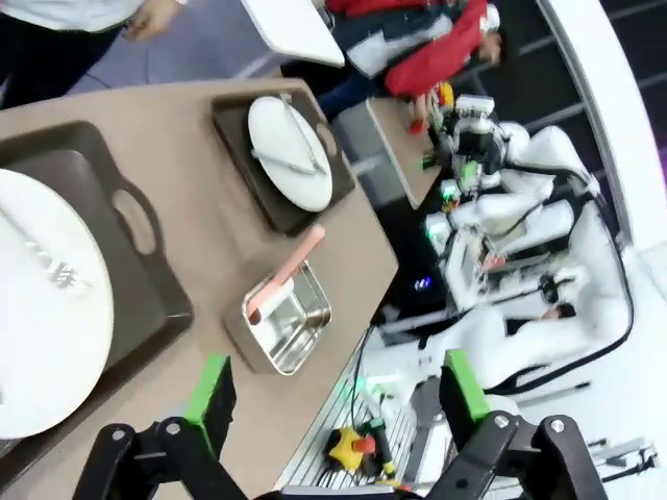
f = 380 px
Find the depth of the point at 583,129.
314.2 centimetres, roughly.
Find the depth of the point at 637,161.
283.1 centimetres, roughly.
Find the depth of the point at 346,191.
90.3 centimetres, roughly.
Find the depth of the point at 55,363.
28.8 centimetres, roughly.
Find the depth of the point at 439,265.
197.0 centimetres, roughly.
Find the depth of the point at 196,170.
54.5 centimetres, roughly.
